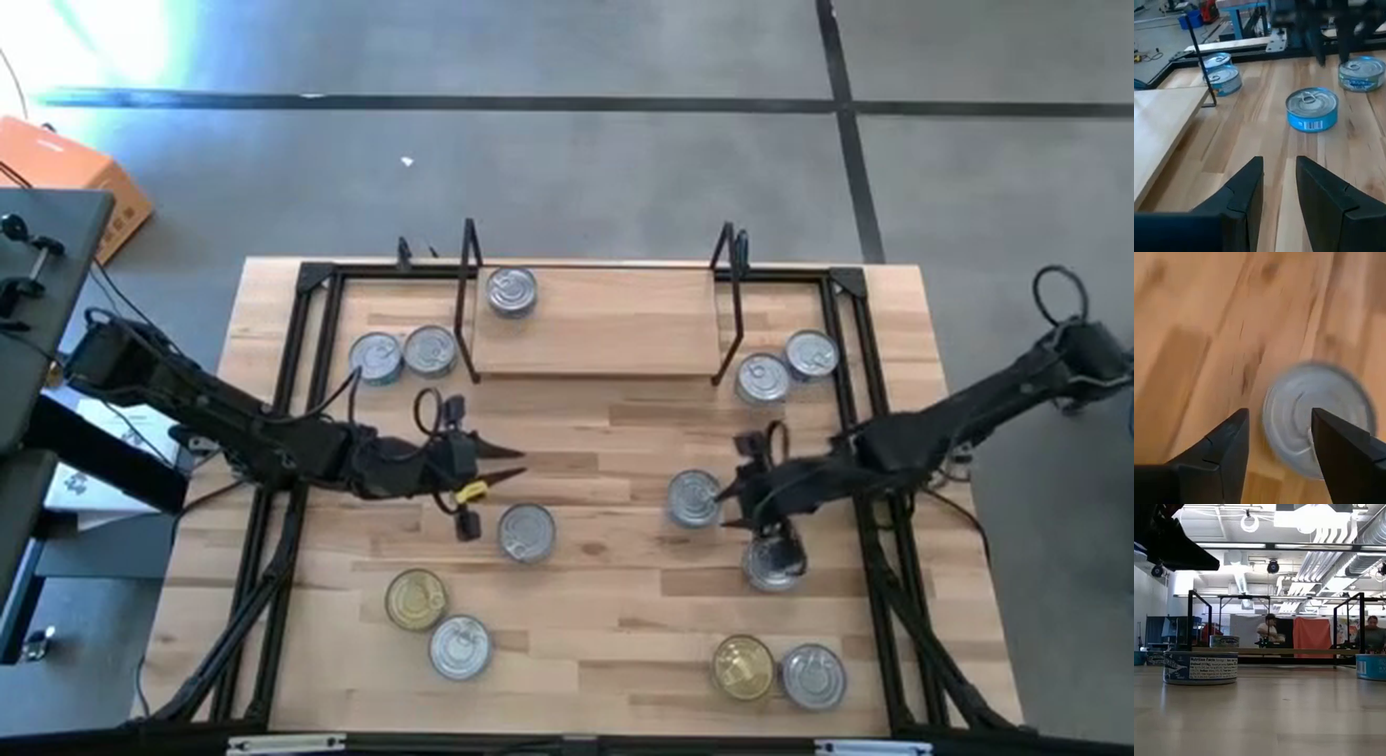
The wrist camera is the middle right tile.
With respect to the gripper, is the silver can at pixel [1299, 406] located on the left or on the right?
Right
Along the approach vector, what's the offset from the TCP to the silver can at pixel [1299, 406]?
0.05 m
